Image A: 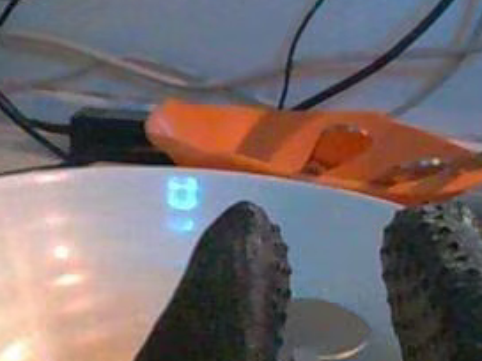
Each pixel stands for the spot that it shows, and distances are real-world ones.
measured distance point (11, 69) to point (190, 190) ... 400 millimeters
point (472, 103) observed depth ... 559 millimeters
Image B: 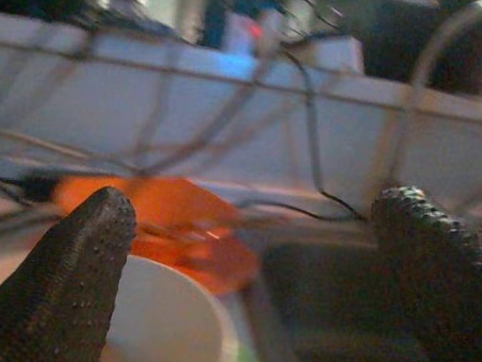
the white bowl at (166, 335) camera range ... 232 millimeters
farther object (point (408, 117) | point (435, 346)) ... Point (408, 117)
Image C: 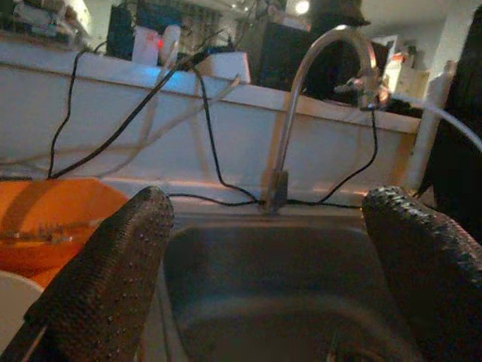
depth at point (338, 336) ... 563 millimeters
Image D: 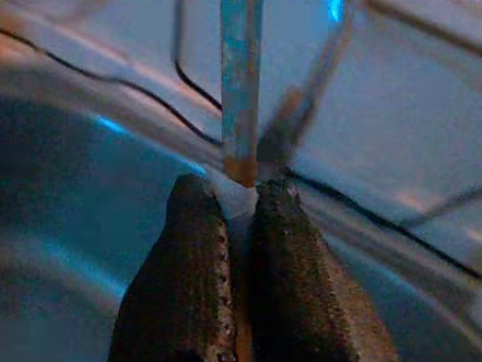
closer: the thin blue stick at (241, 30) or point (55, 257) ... The thin blue stick at (241, 30)
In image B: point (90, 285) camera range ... 71 millimeters
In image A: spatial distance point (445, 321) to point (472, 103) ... 520 millimeters
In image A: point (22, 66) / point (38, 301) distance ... 422 millimeters
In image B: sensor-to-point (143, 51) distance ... 520 millimeters
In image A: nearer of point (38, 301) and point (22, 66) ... Point (38, 301)
